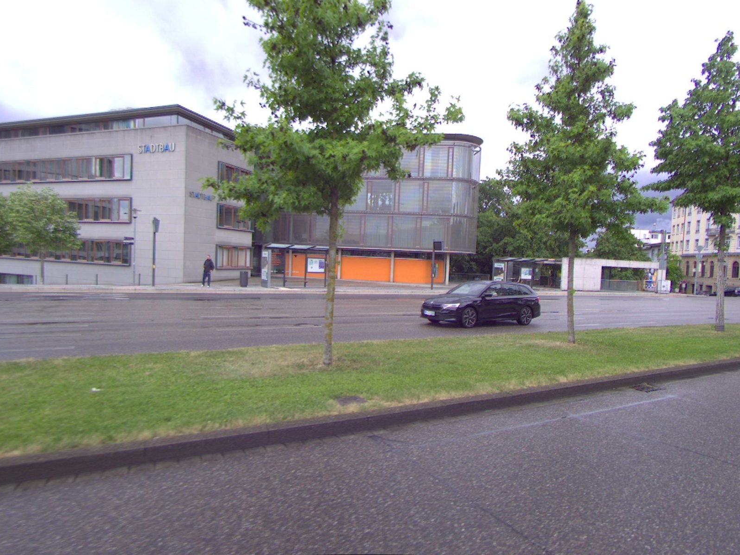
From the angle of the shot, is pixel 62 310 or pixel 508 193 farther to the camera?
pixel 62 310

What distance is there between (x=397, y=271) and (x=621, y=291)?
2045cm

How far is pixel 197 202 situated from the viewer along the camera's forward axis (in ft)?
114

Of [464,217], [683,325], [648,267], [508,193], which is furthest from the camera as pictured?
[648,267]

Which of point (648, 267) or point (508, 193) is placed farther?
point (648, 267)

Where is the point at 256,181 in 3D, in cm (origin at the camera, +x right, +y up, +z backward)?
(-151, 123, -608)

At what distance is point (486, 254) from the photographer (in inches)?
2227

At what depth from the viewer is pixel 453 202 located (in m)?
43.6

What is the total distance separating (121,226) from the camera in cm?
3565

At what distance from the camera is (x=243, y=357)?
732 centimetres

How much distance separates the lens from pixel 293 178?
6606 millimetres

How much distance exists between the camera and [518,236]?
171 ft

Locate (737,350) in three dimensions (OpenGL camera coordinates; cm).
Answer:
(722, -138, -899)

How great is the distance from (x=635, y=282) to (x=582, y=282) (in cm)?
1662

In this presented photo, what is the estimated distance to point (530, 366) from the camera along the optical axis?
688 centimetres

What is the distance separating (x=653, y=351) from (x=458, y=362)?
4343 mm

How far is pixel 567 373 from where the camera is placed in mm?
6495

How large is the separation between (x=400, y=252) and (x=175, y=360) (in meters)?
45.2

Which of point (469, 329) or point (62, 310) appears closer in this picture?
point (469, 329)

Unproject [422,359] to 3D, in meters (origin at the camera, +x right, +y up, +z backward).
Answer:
(0.86, -1.28, -7.40)

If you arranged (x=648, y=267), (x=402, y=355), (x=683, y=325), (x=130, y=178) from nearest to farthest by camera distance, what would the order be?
(x=402, y=355) → (x=683, y=325) → (x=130, y=178) → (x=648, y=267)

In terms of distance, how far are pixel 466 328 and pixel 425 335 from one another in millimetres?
3430

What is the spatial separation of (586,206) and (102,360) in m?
9.41
